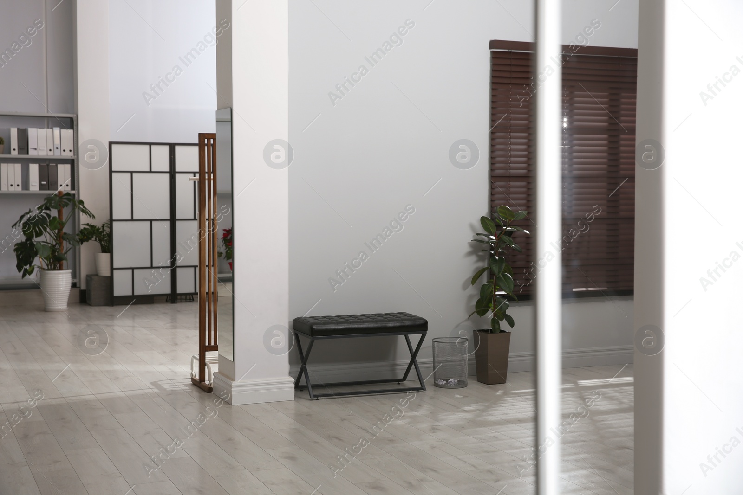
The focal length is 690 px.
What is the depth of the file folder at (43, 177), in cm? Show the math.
Endpoints: (43, 163), (44, 190)
Physical size ≈ 31.1 cm
Apparent size = √((44 - 43)² + (190 - 163)²) = 27 px
Distance = focal length · physical size / apparent size = 690 · 31.1 / 27 = 794.8 cm
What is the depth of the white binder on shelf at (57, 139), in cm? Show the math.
Endpoints: (56, 127), (57, 155)
Physical size ≈ 32.9 cm
Apparent size = √((57 - 56)² + (155 - 127)²) = 28 px
Distance = focal length · physical size / apparent size = 690 · 32.9 / 28 = 810.8 cm
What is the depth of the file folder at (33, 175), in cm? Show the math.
Endpoints: (33, 163), (34, 190)
Physical size ≈ 31.6 cm
Apparent size = √((34 - 33)² + (190 - 163)²) = 27 px
Distance = focal length · physical size / apparent size = 690 · 31.6 / 27 = 807.6 cm
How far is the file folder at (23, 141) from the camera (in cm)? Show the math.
Endpoints: (22, 128), (23, 154)
Physical size ≈ 30.9 cm
Apparent size = √((23 - 22)² + (154 - 128)²) = 26 px
Distance = focal length · physical size / apparent size = 690 · 30.9 / 26 = 820.0 cm
